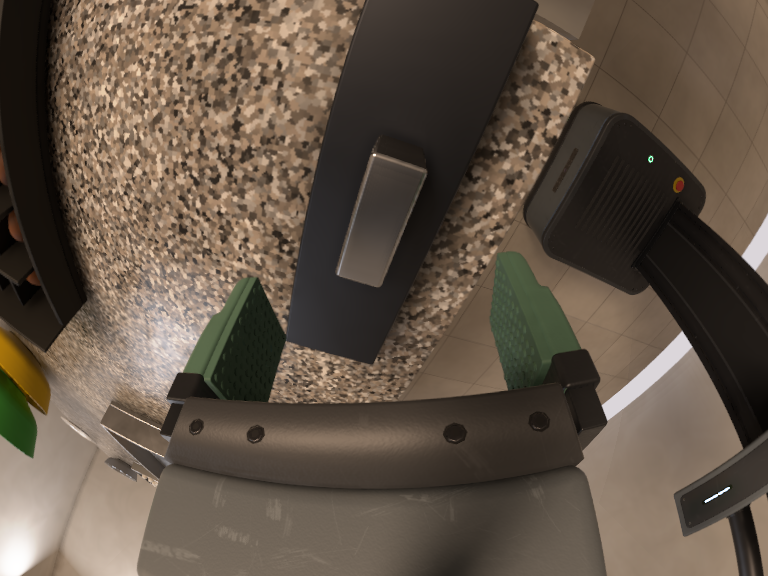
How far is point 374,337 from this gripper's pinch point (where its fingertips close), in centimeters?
9.1

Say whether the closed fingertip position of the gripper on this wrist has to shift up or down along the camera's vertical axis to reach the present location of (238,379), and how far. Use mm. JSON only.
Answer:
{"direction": "down", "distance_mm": 27}

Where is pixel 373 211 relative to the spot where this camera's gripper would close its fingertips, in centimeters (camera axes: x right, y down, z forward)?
(-0.2, -3.5, -0.9)

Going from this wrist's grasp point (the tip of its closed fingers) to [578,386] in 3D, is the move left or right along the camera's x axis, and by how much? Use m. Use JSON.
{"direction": "right", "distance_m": 0.050}

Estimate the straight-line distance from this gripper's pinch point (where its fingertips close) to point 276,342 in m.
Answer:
0.05

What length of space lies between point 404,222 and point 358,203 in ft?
0.07

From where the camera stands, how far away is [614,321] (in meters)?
1.26

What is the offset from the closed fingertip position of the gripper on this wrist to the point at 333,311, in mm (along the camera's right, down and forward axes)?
(-31, 10, 73)

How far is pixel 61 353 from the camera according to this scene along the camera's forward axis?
38.6cm

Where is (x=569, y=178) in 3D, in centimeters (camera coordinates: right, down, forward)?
(47.7, -28.1, 68.8)

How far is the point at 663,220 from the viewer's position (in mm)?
667

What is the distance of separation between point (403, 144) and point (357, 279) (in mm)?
64

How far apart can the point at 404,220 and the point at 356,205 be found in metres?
0.02

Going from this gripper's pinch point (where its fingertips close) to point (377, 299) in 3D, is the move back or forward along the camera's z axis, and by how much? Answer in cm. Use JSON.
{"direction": "forward", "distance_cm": 6.4}

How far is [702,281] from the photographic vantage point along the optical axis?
1.688 feet

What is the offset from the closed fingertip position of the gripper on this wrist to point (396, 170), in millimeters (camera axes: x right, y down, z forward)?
(7, -48, -21)

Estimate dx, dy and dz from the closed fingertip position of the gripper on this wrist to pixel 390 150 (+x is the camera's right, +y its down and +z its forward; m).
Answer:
(0.005, -0.058, -0.016)

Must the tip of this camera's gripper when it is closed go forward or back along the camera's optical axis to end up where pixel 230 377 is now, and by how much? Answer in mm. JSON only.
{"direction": "back", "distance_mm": 37}

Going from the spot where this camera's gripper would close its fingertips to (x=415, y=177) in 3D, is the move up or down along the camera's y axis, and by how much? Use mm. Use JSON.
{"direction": "up", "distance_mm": 46}

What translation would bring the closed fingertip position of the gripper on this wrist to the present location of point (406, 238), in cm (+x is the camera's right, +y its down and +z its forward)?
(1.4, -3.1, 3.6)
